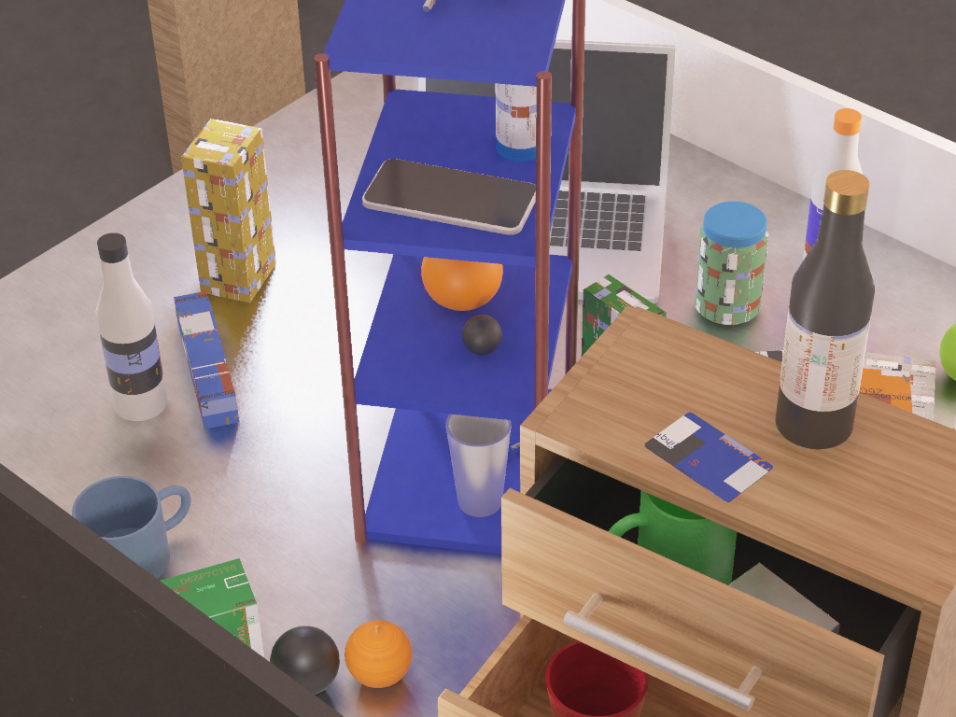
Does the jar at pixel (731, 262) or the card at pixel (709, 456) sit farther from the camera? jar
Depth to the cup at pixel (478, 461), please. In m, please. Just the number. 1.94
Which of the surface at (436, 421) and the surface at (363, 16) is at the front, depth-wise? surface at (363, 16)
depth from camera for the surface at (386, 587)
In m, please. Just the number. 1.95
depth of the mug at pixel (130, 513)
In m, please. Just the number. 2.00
